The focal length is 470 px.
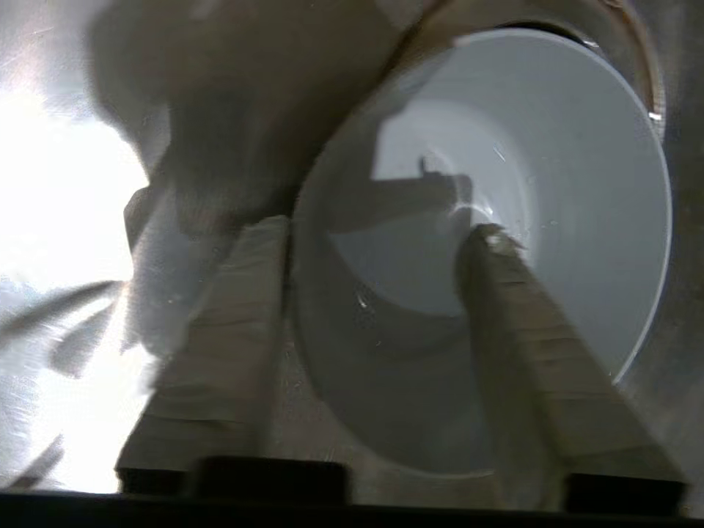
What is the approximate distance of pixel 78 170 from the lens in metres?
0.129

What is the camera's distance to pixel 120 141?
0.131 metres

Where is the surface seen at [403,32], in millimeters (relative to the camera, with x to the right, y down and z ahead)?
(16, -73, 148)

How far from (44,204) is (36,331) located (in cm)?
3.9

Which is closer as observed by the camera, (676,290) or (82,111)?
(82,111)

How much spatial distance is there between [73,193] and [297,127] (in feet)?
0.223

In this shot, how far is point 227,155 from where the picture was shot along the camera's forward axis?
0.141 meters

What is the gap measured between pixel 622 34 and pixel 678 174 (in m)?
0.065

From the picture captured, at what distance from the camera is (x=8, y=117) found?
0.392 ft

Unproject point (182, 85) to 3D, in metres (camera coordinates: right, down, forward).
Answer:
(-0.049, -0.051, 0.132)

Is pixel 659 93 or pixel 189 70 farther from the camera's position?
pixel 659 93

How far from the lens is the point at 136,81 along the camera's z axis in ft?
0.421

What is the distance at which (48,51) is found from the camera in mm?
118

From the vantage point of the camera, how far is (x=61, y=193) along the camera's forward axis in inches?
5.07

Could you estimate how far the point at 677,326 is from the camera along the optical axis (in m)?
0.224

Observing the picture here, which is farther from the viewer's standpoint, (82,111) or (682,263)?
(682,263)

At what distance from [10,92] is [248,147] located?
0.208 ft

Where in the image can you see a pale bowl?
[520, 205]
